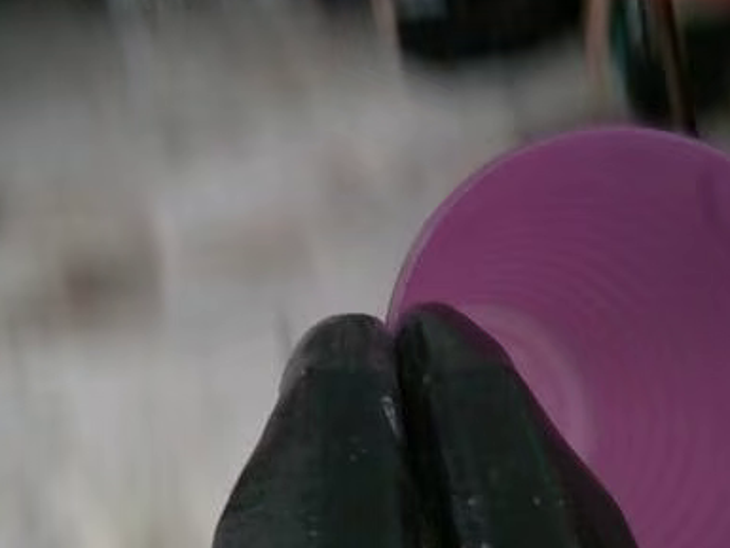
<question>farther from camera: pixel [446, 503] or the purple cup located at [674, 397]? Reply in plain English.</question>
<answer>Of the two, pixel [446, 503] and the purple cup located at [674, 397], the farther is the purple cup located at [674, 397].</answer>
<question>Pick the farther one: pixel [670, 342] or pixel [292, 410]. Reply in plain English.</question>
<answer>Of pixel [670, 342] and pixel [292, 410], the one with the larger depth is pixel [670, 342].</answer>
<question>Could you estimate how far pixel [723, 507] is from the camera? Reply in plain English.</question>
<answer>Measured from the camera, pixel [723, 507] is 12.6 cm away.</answer>
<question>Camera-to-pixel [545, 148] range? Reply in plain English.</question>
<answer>From where the picture was taken, pixel [545, 148] is about 12.0 cm away.</answer>
